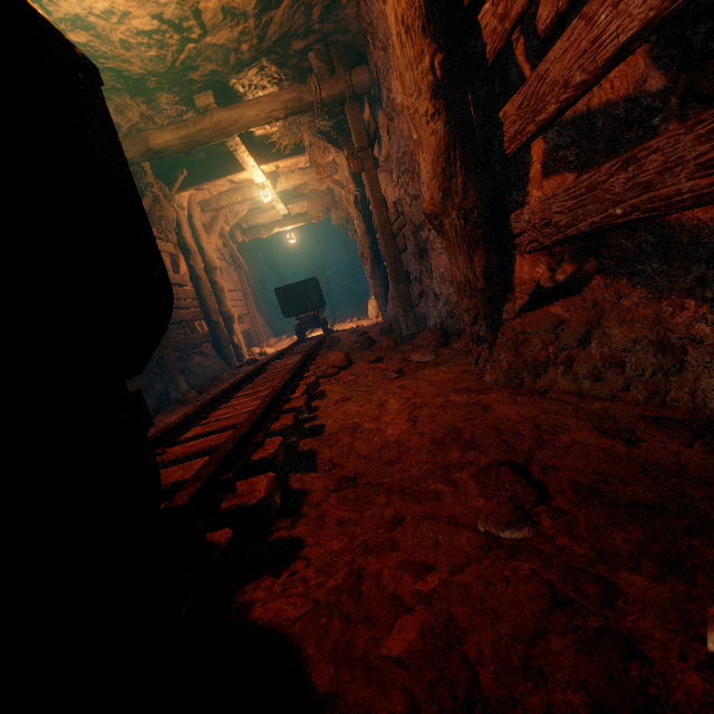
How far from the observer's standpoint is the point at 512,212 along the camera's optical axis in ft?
7.30

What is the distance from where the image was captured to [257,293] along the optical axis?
14.9 meters

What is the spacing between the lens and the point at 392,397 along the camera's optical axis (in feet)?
8.50

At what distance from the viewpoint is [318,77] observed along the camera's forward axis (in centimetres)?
546

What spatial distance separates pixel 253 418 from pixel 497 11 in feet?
7.73

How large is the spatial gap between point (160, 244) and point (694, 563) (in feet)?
28.1

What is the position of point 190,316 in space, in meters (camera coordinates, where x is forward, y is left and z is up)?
(7.78, 3.64, 0.89)

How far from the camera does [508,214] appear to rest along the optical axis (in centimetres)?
227

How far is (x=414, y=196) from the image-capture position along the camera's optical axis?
5.21 metres

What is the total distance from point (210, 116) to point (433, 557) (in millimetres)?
6263

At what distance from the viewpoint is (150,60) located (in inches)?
175

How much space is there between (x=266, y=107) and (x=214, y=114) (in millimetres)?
744

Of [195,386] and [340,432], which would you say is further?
[195,386]

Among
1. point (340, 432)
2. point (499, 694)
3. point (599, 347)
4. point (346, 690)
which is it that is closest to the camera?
point (499, 694)

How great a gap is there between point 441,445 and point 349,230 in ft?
35.8

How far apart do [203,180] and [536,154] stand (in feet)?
25.3

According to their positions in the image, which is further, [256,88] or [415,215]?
[256,88]

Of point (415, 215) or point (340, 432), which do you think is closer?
point (340, 432)

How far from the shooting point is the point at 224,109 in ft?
17.0

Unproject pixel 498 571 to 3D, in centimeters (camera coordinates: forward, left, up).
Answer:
(90, -35, -54)

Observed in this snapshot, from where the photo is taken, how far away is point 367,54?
574cm

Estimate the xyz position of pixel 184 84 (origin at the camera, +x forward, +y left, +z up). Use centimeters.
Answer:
(504, 243, 385)

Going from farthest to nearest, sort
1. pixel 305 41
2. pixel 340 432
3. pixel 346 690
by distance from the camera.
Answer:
pixel 305 41, pixel 340 432, pixel 346 690
